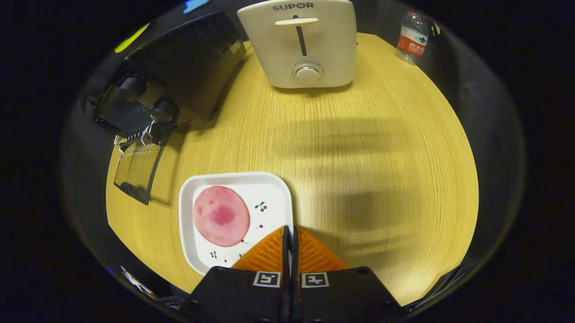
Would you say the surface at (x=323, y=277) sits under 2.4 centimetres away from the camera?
no

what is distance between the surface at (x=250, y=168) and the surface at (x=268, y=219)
I'd say 7 centimetres.

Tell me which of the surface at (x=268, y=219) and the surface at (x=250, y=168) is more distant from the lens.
The surface at (x=250, y=168) is the farther one.

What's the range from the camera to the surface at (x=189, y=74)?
The depth is 13 centimetres.

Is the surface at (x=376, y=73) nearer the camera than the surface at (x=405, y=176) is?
no

